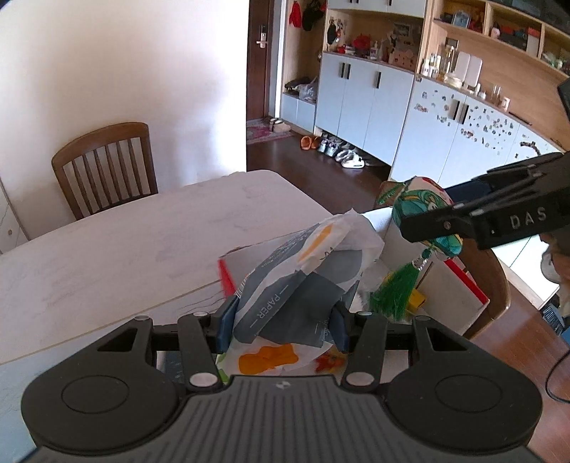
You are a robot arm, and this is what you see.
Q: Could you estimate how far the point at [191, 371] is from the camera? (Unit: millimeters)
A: 63 mm.
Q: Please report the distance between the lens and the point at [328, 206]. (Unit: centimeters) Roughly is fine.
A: 188 cm.
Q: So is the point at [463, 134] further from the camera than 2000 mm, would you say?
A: No.
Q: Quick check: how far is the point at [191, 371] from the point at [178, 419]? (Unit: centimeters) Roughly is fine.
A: 2 cm.
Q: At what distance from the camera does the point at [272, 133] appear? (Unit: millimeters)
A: 2786 mm.
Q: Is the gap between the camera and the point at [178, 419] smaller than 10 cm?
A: Yes.
